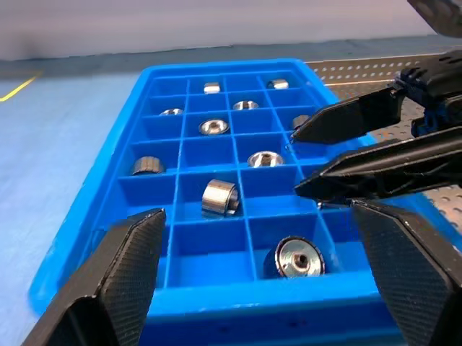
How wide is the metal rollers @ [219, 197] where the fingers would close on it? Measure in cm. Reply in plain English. Around 3.0 centimetres, I'd say.
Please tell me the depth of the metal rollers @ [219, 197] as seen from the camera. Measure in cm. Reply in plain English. Looks like 21.9 centimetres.
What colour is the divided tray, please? The divided tray is blue.
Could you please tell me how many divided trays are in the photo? One tray
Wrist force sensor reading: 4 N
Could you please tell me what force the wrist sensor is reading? 4 N
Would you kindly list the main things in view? A compartment tray, metal cylindrical parts, dark gripper fingers, a tabletop and a perforated surface
